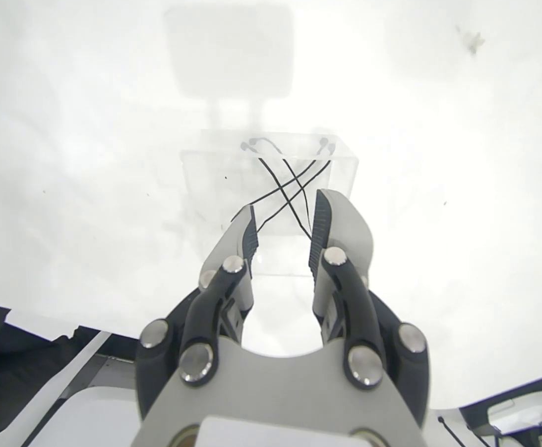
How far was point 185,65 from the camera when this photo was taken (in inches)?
4.83

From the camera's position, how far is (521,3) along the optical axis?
9.6 cm

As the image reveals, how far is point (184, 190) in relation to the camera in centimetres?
17.1

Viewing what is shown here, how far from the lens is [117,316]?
27.5cm

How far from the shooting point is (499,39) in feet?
0.346

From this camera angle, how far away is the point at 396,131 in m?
0.137

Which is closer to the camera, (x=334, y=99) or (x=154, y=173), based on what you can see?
(x=334, y=99)

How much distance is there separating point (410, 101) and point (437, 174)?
0.060 metres

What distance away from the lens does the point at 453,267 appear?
0.208m

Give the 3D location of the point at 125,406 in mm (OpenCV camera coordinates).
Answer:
(-192, 241, 327)

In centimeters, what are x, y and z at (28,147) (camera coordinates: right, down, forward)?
(-16.6, -5.3, 15.7)

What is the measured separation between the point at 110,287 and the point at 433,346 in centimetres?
39.7

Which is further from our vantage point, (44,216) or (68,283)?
(68,283)

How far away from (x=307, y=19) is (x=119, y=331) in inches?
14.46

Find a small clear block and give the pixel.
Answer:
(223, 174)

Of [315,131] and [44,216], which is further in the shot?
[44,216]

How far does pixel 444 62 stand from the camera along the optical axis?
0.113 meters
